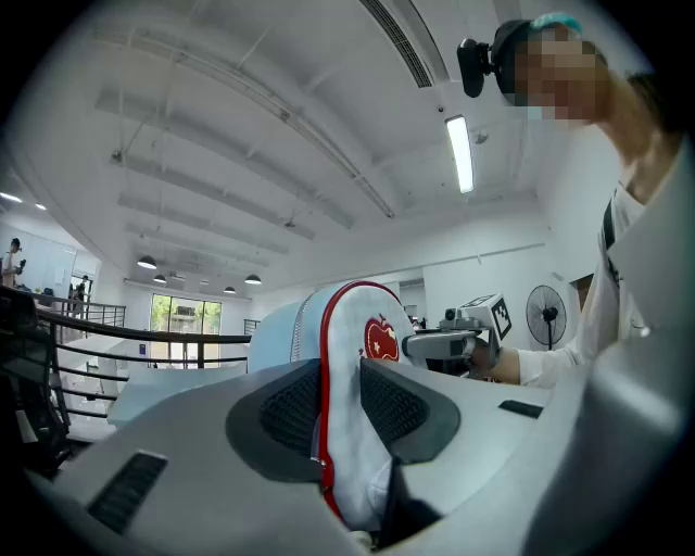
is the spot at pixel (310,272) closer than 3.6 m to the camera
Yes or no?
no
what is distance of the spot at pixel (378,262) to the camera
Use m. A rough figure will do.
~3.85 m
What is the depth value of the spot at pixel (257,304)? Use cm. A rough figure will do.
~737 cm
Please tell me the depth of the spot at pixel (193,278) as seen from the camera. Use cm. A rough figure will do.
~567 cm
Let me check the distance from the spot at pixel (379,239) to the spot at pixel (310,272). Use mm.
~2568 mm
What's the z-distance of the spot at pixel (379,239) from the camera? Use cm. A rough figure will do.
~391 cm
